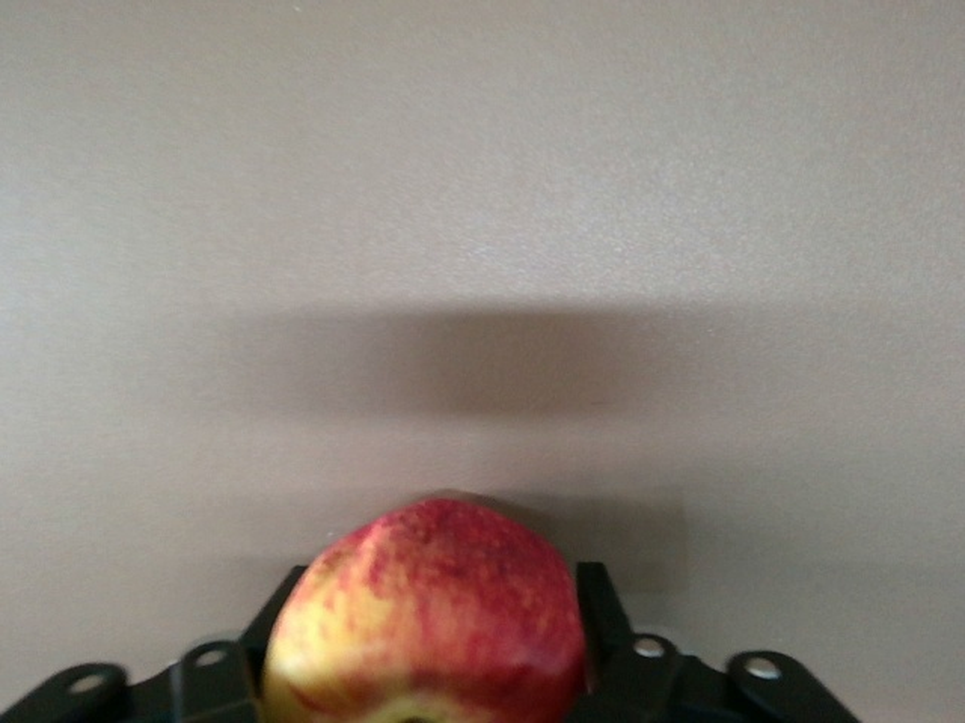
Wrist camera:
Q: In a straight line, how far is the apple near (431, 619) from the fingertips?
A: 5.6 cm
